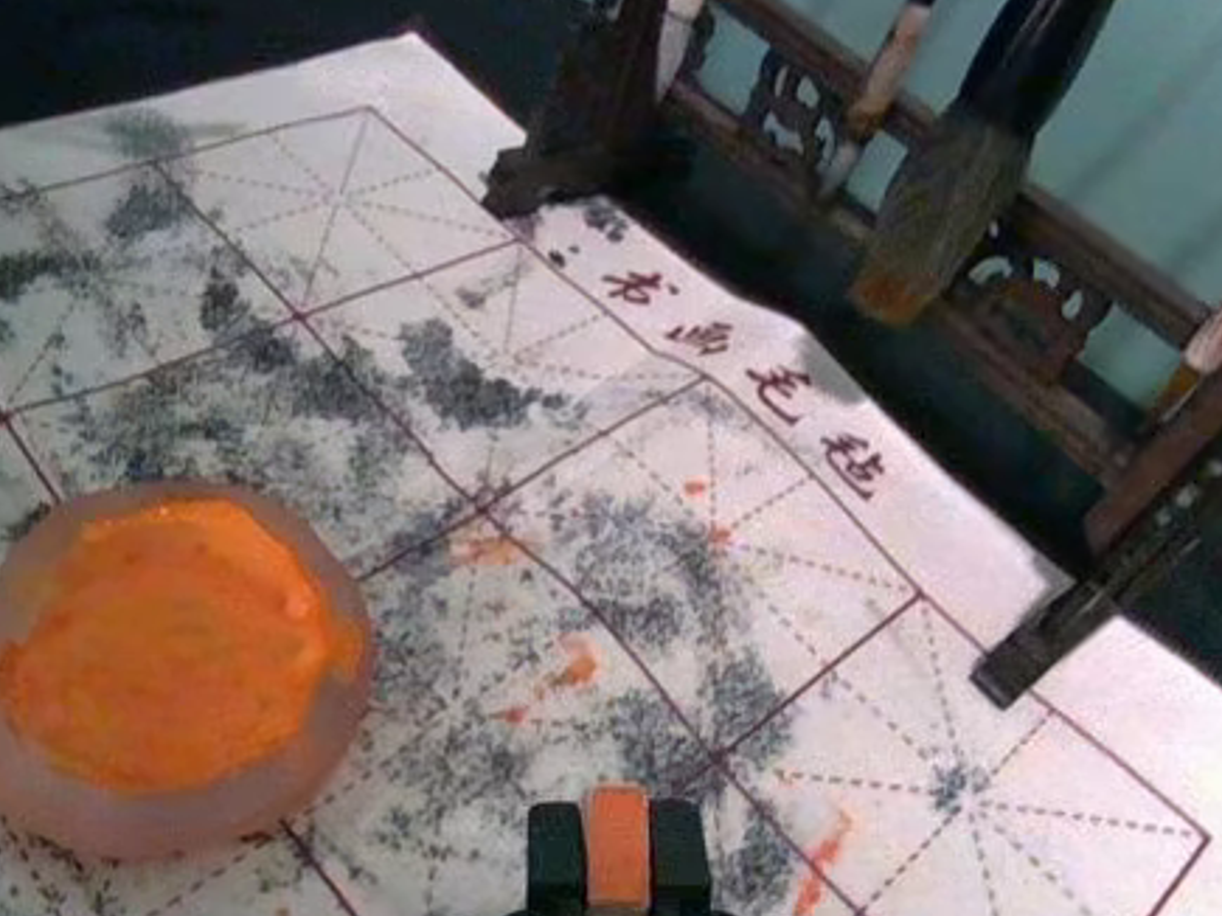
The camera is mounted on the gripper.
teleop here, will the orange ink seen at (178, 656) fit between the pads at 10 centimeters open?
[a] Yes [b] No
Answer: a
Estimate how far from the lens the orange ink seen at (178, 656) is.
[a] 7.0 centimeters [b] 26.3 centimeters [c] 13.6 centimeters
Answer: b
